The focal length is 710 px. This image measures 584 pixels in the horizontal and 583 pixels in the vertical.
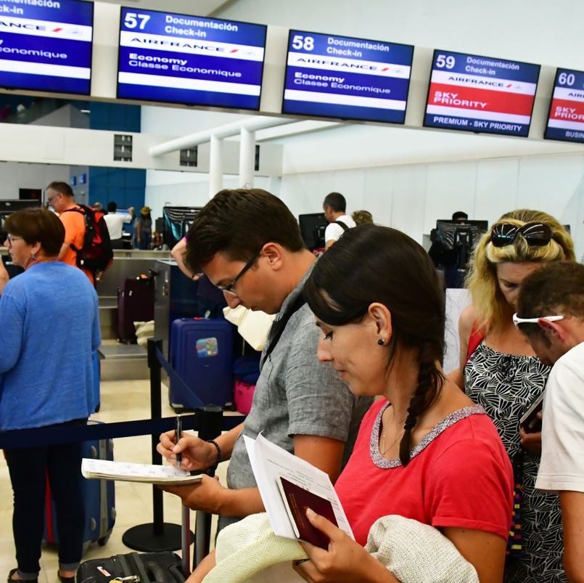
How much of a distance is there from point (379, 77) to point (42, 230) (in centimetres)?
424

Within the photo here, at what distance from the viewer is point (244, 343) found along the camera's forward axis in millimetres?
6766

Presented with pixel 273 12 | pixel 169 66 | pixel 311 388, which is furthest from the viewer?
pixel 273 12

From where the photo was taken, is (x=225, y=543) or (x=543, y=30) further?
(x=543, y=30)

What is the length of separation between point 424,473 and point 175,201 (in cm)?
2181

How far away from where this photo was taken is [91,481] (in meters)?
3.81

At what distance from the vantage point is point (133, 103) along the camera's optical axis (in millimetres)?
6055

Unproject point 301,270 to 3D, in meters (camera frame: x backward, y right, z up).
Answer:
(-1.73, 0.02, 0.05)

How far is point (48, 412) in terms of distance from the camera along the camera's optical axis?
312 centimetres

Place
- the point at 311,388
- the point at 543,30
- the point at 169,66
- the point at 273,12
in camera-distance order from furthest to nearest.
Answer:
the point at 273,12 → the point at 543,30 → the point at 169,66 → the point at 311,388

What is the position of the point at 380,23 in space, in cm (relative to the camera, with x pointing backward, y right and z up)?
(-1181, 148, 448)

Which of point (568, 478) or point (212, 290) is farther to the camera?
point (212, 290)

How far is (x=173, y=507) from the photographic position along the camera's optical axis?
4426 millimetres

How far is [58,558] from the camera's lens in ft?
12.0

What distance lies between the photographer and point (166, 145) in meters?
14.0

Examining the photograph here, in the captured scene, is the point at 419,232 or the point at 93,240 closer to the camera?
the point at 93,240

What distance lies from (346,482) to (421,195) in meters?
10.5

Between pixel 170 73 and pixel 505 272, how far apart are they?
442cm

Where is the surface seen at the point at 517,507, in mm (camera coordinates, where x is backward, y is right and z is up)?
(-1764, 563, -540)

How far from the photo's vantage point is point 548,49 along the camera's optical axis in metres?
8.71

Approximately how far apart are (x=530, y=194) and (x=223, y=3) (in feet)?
38.1

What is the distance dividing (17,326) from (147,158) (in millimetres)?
12229

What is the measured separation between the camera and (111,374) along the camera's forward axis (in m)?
7.52
